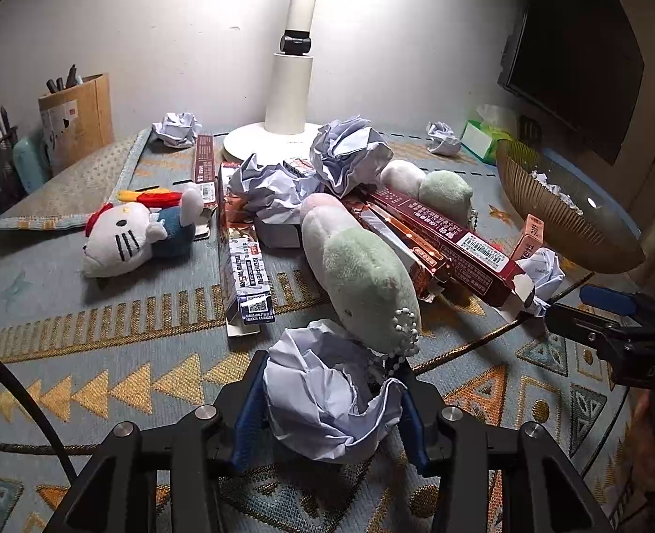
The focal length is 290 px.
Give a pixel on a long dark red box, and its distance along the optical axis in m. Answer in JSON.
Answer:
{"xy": [452, 237], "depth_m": 0.157}

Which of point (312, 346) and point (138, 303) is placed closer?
point (312, 346)

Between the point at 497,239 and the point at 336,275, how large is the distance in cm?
23.3

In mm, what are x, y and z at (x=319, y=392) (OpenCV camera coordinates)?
(-3, 44, 94)

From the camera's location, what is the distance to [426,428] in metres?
0.070

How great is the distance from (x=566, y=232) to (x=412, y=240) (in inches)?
7.92

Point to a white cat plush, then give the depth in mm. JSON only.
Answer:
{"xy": [128, 237], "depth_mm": 140}

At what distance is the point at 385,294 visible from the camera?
0.099m

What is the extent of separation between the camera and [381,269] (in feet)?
0.331

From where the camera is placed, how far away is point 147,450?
5.7 cm

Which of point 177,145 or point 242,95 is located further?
point 242,95

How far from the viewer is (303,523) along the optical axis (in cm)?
8.2

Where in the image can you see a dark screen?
(573,63)

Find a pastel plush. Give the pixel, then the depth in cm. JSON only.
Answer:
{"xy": [363, 260], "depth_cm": 10.5}

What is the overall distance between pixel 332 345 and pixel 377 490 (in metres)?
0.070

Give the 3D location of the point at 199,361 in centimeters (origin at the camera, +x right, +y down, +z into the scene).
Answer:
(-6.4, 4.7, 12.9)

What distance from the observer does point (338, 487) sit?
0.316 ft

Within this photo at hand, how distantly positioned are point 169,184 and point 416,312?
0.251 metres

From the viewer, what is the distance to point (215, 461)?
5.8 cm

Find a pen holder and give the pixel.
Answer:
(79,111)

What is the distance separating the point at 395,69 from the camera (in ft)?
1.221

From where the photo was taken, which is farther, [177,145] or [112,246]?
[177,145]
